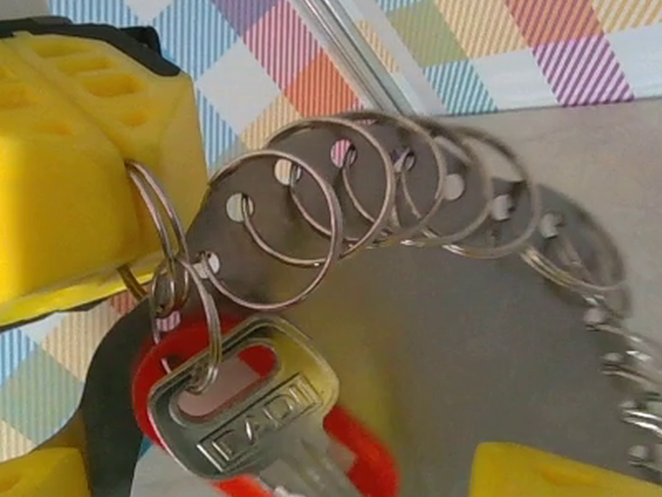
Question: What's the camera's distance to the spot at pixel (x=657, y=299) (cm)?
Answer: The spot at pixel (x=657, y=299) sits about 48.4 cm away.

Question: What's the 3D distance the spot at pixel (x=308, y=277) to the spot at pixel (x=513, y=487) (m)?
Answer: Approximately 0.044 m.

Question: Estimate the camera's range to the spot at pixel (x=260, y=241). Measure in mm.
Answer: I'd estimate 107 mm.

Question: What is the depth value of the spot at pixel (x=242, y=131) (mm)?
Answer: It's 824 mm away.

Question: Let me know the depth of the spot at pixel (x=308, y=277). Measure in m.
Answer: Roughly 0.108 m.

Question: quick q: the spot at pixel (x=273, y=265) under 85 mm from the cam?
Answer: no

